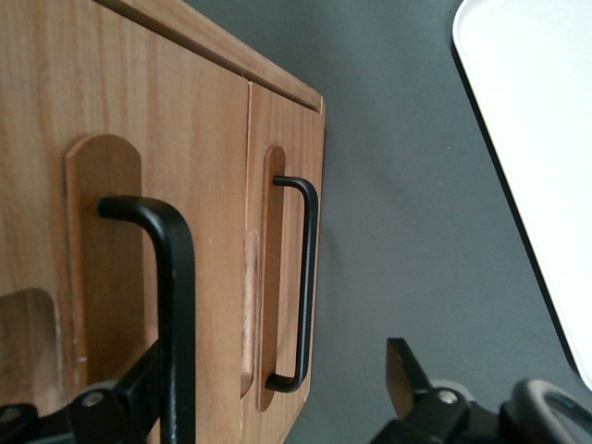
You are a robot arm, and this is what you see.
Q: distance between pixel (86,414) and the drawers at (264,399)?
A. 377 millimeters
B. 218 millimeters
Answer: B
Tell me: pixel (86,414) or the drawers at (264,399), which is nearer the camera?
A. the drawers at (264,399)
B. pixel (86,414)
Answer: B
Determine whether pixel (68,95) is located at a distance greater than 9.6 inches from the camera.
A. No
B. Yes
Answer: A
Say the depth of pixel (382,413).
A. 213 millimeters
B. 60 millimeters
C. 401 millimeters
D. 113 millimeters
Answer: C
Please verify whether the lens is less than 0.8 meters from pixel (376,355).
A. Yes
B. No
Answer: A
